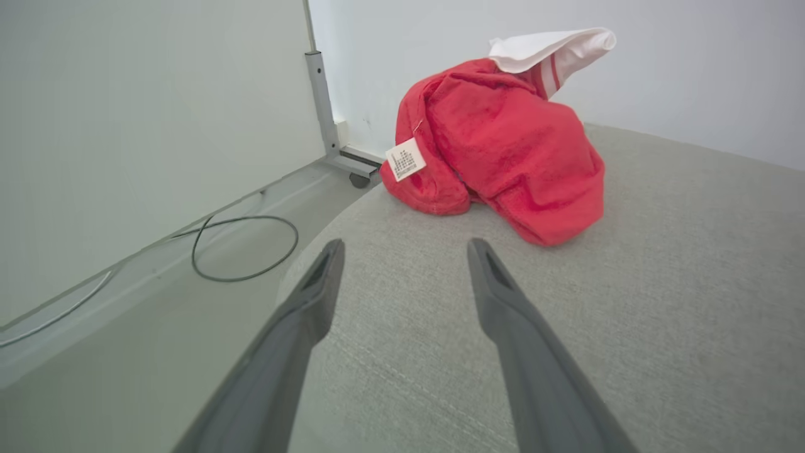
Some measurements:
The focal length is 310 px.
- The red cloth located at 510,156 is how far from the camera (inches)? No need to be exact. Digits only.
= 10
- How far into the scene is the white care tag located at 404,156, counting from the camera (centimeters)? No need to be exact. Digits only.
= 26
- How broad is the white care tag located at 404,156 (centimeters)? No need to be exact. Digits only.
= 3
